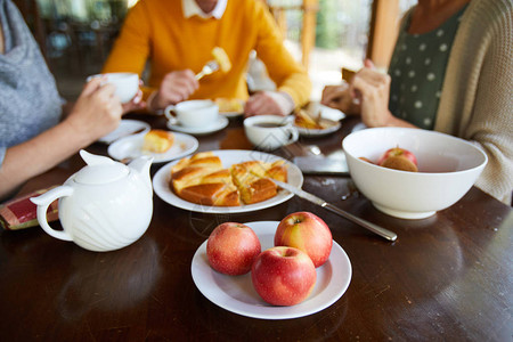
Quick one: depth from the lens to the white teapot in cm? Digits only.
54.4

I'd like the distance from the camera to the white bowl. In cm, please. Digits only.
61.3

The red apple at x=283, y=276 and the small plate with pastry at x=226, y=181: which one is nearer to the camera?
red apple

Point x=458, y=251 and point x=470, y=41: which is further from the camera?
point x=470, y=41

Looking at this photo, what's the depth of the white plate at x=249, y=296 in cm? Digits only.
50.4

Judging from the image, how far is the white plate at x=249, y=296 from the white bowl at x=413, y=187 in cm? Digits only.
28.3

